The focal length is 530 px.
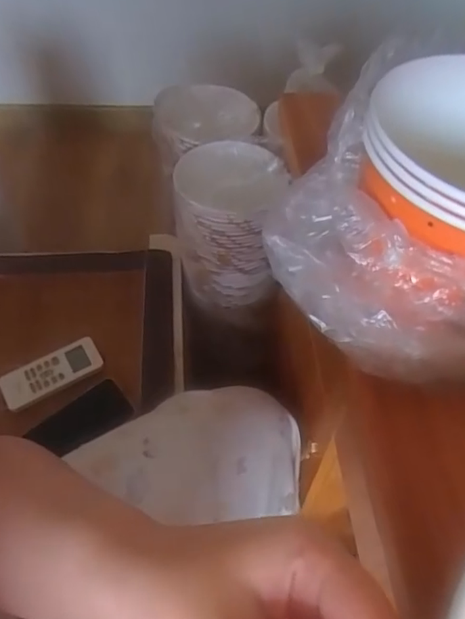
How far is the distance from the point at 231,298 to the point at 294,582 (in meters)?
0.688

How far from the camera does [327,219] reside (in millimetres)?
355

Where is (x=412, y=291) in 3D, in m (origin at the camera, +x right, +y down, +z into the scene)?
(0.106, -0.011, 0.309)

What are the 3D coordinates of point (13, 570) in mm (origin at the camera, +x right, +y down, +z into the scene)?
(-115, 137, 288)

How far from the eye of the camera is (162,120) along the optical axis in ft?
2.704

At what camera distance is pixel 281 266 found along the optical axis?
13.81 inches

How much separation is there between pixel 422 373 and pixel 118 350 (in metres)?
0.501

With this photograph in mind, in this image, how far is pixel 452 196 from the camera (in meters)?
0.258

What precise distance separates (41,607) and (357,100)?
323mm

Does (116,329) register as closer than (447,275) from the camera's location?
No

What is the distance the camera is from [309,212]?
1.183ft

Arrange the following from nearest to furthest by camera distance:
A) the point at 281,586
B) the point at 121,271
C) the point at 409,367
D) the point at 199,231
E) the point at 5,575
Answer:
the point at 281,586
the point at 5,575
the point at 409,367
the point at 199,231
the point at 121,271

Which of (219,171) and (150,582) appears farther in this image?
(219,171)

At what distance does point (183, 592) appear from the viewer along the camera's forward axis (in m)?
0.195

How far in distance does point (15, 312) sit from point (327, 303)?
0.600 metres

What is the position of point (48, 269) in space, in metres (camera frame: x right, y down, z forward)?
(-0.295, -0.066, 0.854)

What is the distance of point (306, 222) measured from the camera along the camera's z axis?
35.5 cm

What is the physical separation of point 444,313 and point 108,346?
53.8 cm

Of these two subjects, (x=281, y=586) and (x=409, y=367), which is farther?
(x=409, y=367)

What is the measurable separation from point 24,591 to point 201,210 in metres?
0.530

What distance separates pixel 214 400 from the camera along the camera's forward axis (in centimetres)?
60.8

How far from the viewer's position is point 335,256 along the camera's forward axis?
1.146 feet

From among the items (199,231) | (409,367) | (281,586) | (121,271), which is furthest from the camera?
(121,271)
